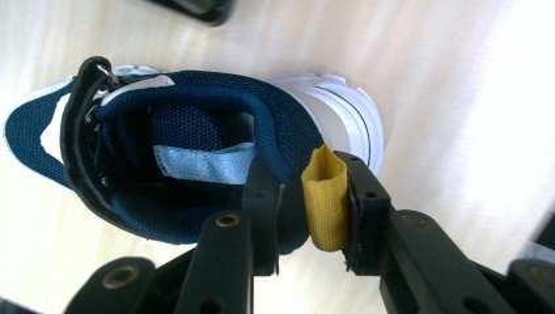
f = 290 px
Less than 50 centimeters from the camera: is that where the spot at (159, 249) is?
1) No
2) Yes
2
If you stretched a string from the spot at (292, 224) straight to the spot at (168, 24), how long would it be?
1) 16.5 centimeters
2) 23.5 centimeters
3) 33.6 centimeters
1
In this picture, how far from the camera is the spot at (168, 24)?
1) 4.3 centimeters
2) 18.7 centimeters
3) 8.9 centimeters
2
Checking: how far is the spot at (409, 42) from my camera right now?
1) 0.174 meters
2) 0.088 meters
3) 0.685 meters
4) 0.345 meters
1
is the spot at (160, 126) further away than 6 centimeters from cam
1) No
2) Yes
2
